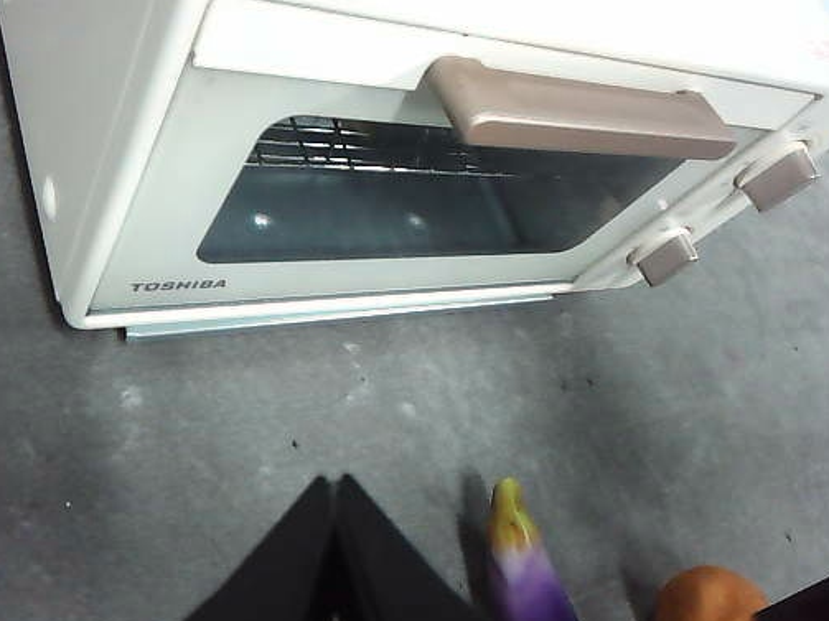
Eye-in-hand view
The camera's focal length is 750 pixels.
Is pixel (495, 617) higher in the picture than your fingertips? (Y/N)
N.
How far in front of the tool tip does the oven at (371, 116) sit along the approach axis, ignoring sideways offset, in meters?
About 0.149 m.
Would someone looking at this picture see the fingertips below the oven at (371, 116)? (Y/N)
Y.
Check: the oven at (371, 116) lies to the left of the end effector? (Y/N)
N
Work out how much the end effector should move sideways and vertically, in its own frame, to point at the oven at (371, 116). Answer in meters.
0.011 m right / 0.046 m up.
